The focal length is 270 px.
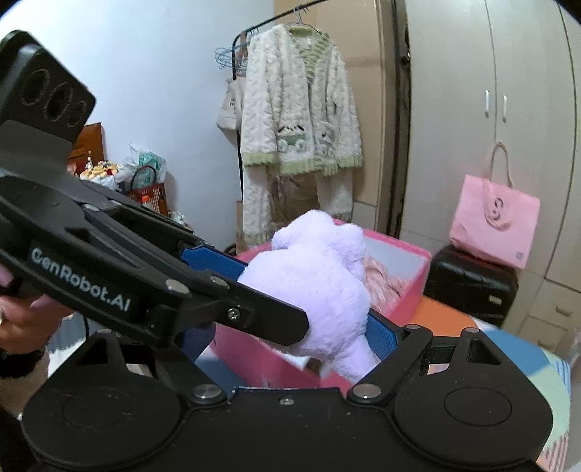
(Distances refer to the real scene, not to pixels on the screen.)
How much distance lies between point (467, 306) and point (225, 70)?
1.657m

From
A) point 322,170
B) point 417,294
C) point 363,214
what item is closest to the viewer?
point 417,294

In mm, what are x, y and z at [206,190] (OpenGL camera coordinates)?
(-472, 372, -1530)

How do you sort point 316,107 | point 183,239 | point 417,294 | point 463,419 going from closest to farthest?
point 463,419 < point 183,239 < point 417,294 < point 316,107

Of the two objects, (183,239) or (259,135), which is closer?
(183,239)

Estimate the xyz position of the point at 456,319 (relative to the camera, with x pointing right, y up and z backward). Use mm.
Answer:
(292, -114, -391)

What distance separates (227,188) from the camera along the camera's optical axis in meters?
1.621

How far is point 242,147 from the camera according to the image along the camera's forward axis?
94.1 centimetres

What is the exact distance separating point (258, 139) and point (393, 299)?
78.9 cm

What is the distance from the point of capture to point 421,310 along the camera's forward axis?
1.375 ft

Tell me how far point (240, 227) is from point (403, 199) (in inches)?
37.46

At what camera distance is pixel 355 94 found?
1111mm

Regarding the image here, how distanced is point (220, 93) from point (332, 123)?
2.377 ft

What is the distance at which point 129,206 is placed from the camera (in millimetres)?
136

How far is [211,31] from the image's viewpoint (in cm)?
111.1

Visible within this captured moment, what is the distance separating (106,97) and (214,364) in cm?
135.5

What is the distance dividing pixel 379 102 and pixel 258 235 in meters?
0.825

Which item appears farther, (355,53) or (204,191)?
(204,191)

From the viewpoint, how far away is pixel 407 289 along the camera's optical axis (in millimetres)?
304

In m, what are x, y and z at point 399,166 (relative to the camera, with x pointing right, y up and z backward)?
(0.482, 0.368, -1.048)

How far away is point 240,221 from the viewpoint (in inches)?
63.14

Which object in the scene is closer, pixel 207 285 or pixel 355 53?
pixel 207 285

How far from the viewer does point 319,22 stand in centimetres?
104.0
